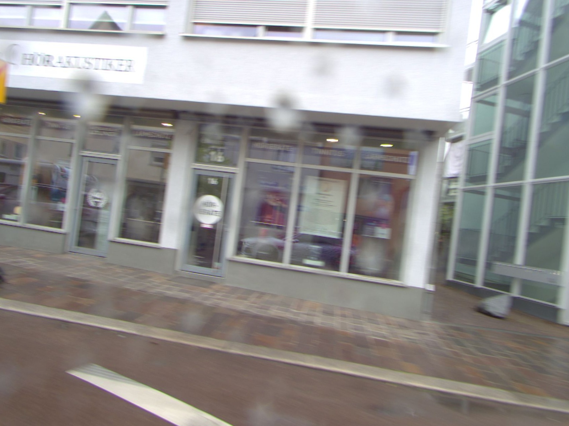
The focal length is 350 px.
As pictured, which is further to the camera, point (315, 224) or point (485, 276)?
point (485, 276)

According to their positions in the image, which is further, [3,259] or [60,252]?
[60,252]

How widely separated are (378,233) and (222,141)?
3.77 metres

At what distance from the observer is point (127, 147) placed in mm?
7737

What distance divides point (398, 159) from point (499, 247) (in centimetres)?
837

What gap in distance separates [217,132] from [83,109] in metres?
2.87

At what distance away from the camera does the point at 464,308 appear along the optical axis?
8.50m

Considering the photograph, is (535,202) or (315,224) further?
(535,202)

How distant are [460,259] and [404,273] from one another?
8368mm

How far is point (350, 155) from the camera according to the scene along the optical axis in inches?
277

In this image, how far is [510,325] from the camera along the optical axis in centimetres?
741

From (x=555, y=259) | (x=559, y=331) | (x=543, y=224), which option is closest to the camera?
(x=559, y=331)

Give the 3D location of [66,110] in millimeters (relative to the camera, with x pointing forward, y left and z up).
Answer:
(7735, 4849, 2184)

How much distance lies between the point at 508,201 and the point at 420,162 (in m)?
8.01

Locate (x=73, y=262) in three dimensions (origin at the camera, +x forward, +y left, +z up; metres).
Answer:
(7.18, 4.40, -0.99)

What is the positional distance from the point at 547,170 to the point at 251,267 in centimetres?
1088

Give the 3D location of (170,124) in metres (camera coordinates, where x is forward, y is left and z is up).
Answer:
(8.21, 2.68, 1.99)

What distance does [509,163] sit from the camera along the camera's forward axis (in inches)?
508

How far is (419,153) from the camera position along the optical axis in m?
6.87

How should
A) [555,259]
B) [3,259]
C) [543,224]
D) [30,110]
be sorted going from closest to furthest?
[3,259] < [30,110] < [555,259] < [543,224]

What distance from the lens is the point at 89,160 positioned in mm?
7880

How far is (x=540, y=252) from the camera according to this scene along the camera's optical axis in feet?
38.7

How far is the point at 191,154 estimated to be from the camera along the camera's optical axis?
751 centimetres
